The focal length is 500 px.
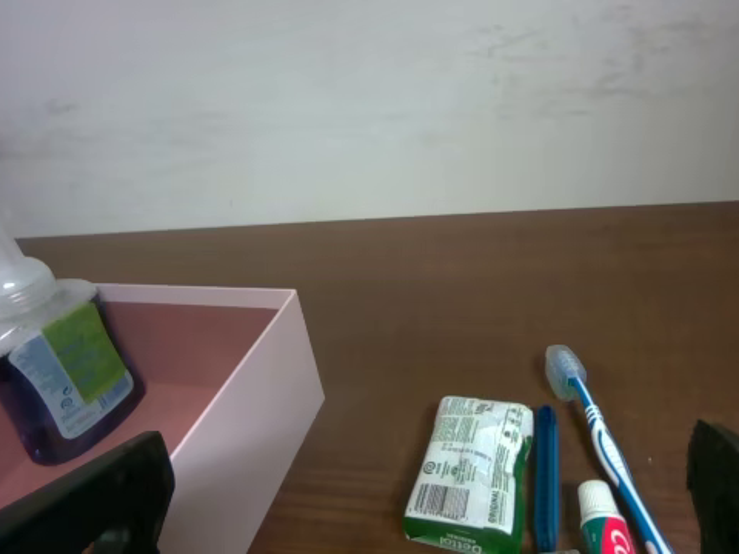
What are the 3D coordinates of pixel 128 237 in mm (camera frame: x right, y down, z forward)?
(-330, -54, 714)

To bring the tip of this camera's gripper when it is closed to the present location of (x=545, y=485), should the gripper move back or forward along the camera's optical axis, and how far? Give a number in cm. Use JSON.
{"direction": "forward", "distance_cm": 16.3}

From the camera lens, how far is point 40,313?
317 mm

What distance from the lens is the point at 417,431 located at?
322 millimetres

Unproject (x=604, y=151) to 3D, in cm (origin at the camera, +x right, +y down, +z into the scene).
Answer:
(26.7, -14.3, 54.6)

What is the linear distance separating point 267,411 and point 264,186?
1.383 ft

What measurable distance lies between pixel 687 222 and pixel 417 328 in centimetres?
33.3

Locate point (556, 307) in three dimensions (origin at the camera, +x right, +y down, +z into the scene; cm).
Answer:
(16.1, 2.6, 41.8)

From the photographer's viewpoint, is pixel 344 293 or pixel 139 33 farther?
pixel 139 33

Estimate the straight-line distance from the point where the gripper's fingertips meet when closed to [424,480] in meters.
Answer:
0.174

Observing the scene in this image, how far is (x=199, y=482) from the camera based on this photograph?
224 mm

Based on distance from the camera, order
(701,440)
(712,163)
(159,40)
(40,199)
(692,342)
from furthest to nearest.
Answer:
(40,199) → (159,40) → (712,163) → (692,342) → (701,440)

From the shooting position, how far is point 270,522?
11.07 inches

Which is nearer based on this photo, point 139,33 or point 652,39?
point 652,39

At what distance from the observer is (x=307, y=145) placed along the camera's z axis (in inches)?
24.11

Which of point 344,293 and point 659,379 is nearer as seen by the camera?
point 659,379

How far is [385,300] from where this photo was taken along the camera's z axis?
46.8 centimetres

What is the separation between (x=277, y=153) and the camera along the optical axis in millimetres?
625

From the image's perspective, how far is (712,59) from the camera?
478 mm

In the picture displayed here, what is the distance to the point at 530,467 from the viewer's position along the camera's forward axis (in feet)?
0.914

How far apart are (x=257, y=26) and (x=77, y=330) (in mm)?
382

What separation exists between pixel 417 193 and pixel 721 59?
349mm

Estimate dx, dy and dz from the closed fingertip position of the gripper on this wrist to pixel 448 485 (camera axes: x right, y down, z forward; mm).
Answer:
(32, 70, 153)

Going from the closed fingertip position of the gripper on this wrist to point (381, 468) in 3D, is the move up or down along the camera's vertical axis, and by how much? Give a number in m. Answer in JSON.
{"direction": "down", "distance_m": 0.081}

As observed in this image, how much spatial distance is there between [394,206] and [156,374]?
345 mm

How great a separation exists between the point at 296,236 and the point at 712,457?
1.900 feet

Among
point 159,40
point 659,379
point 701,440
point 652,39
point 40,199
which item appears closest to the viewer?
point 701,440
